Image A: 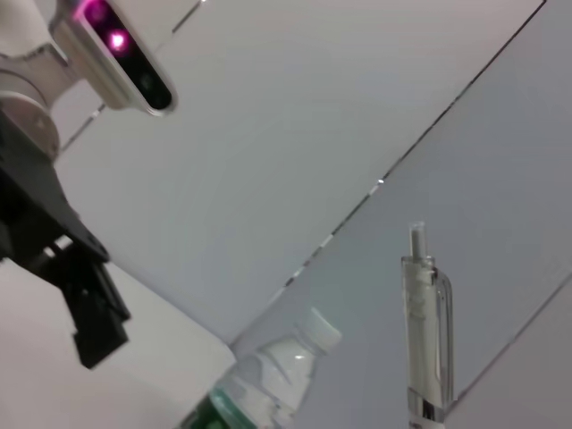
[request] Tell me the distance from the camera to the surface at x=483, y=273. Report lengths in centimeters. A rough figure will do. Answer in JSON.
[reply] {"estimate_cm": 64}
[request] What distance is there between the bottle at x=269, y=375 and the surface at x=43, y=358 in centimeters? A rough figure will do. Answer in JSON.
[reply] {"estimate_cm": 19}
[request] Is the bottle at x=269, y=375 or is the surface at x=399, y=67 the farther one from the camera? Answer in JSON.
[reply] {"estimate": "surface at x=399, y=67"}
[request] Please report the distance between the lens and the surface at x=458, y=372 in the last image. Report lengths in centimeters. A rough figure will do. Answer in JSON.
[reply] {"estimate_cm": 58}
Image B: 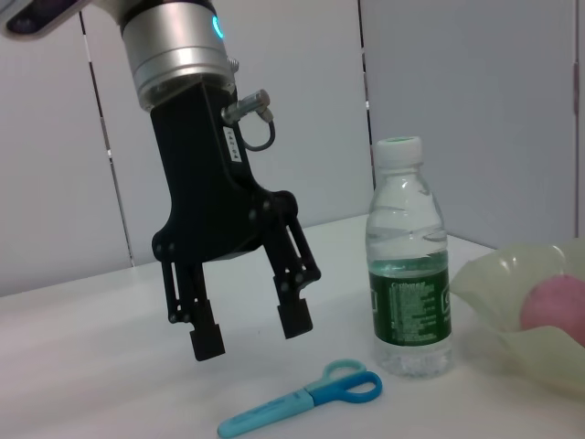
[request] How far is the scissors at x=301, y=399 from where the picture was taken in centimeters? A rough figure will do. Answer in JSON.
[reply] {"estimate_cm": 39}
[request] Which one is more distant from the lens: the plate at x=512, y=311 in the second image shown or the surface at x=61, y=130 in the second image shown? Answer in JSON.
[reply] {"estimate": "surface at x=61, y=130 in the second image shown"}
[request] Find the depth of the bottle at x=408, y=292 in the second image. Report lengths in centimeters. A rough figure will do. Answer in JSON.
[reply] {"estimate_cm": 40}
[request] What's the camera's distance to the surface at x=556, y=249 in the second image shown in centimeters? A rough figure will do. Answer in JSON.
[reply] {"estimate_cm": 51}
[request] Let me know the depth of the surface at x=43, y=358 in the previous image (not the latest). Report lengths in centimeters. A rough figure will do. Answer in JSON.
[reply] {"estimate_cm": 44}
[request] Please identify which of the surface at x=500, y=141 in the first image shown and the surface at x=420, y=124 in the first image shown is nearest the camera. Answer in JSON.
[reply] {"estimate": "surface at x=500, y=141 in the first image shown"}
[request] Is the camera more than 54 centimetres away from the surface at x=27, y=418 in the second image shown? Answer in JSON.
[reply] {"estimate": false}
